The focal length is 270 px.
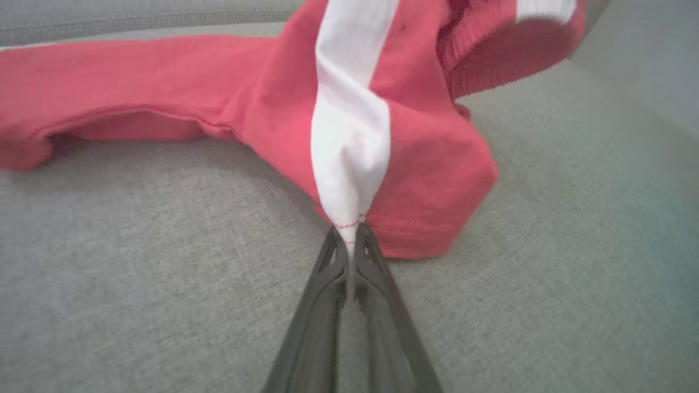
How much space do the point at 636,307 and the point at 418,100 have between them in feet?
0.57

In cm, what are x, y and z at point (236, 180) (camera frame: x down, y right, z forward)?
(-1.4, -5.6, 13.2)

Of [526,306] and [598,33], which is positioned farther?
[598,33]

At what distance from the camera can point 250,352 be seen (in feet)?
0.30

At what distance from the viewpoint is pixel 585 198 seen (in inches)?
7.47

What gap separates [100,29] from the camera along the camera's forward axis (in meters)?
0.33

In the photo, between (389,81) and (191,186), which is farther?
(191,186)

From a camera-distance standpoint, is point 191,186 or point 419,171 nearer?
point 419,171

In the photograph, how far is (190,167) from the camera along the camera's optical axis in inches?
5.16

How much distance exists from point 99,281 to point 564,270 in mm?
217

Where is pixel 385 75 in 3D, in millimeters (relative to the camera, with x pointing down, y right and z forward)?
(-52, 14, 103)

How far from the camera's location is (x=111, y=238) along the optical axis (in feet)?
0.34

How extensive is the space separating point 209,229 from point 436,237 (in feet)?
0.32

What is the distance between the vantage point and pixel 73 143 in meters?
0.13

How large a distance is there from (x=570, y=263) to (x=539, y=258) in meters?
0.02

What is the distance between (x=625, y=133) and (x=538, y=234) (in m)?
0.26

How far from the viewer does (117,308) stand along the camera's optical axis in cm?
9.0

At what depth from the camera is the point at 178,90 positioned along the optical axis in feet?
0.43

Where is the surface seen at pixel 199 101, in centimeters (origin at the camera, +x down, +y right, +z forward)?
(-5.2, -7.4, 12.9)

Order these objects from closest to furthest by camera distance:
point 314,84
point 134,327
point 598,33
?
point 134,327 → point 314,84 → point 598,33

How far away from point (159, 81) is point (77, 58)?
56 millimetres

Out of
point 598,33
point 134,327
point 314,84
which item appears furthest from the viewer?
point 598,33

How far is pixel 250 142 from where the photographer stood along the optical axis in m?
0.11
